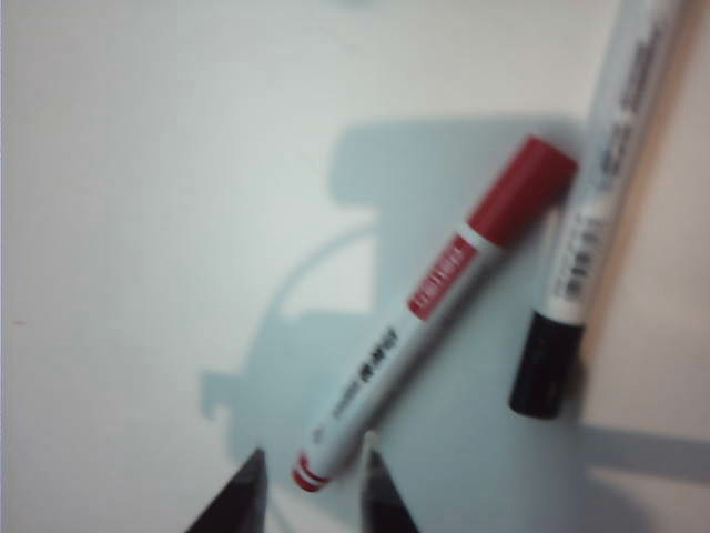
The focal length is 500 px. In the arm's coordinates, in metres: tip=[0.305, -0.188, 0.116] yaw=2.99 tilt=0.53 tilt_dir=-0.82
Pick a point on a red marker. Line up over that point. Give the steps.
Red marker: pixel (438, 305)
Spot straight below the gripper: (433, 348)
Gap right in the image: about 0.003 m
Gap up in the image: about 0.016 m
Image right, in the arm's axes = (cos(yaw), sin(yaw)) = (cos(2.99), sin(2.99)) = (-0.989, 0.151)
Image up, in the arm's axes = (-sin(yaw), cos(yaw)) = (-0.151, -0.989)
Move = gap right * image right + gap up * image up = 0.003 * (-0.989, 0.151) + 0.016 * (-0.151, -0.989) = (-0.005, -0.015) m
Target = tip + move = (0.305, -0.188) + (-0.005, -0.015) = (0.300, -0.203) m
Length of the move = sqrt((-0.005)^2 + (-0.015)^2) = 0.016 m
Lined up already (within 0.02 m)? 0.016 < 0.02, so yes
